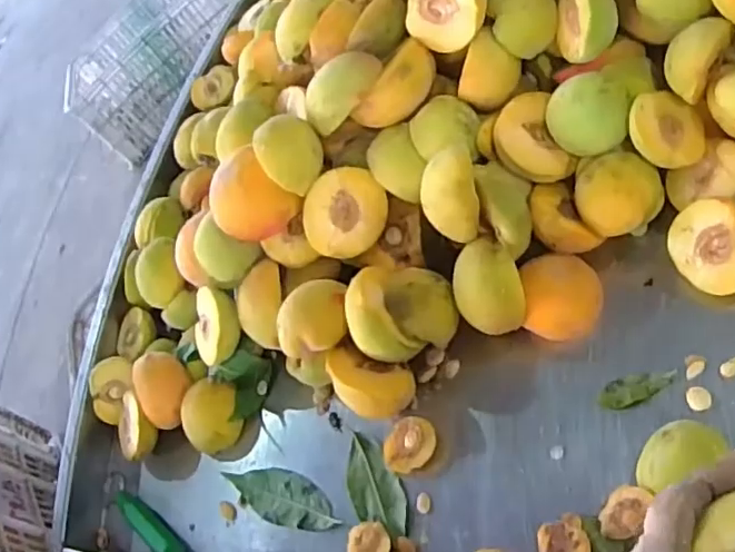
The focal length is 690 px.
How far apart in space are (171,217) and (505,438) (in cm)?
42.1

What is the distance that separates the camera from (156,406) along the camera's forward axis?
1.891ft

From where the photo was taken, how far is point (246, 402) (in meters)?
0.560

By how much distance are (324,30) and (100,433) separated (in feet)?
1.401

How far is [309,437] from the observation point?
0.515m

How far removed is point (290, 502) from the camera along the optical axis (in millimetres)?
499

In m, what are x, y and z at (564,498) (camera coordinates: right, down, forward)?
(0.116, 0.135, 0.388)

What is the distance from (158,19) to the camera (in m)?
1.610

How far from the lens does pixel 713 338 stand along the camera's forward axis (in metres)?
0.382

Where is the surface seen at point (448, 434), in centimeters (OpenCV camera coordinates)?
(5.3, 10.6, 45.5)

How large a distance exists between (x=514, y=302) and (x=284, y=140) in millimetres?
200

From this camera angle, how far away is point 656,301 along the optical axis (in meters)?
0.416

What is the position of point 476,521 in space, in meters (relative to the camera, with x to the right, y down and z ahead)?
(0.063, 0.154, 0.414)

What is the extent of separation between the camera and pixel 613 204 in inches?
16.43

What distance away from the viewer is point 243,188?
497mm
